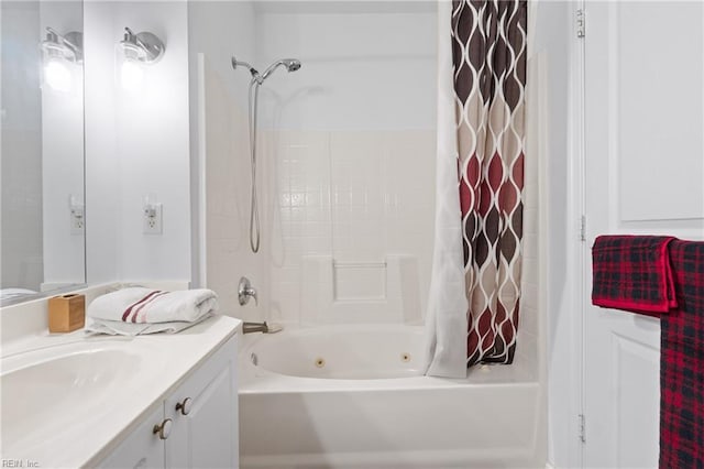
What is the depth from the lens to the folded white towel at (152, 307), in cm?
95.8
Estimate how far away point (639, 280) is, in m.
0.970
